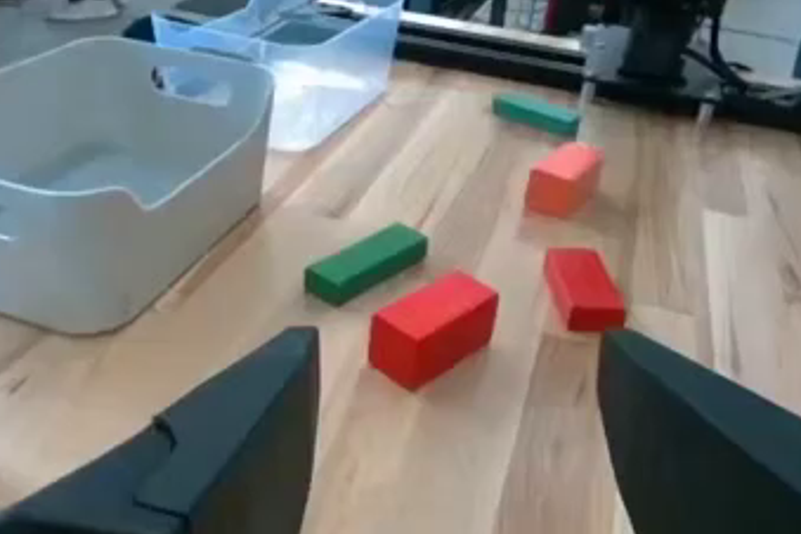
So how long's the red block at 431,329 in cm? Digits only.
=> 7.0
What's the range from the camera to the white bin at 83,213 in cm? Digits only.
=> 32.1
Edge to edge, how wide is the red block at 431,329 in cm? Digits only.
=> 3.8
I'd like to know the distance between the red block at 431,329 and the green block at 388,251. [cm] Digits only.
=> 9.2
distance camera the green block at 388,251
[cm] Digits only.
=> 42.9
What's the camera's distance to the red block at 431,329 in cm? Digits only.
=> 34.6
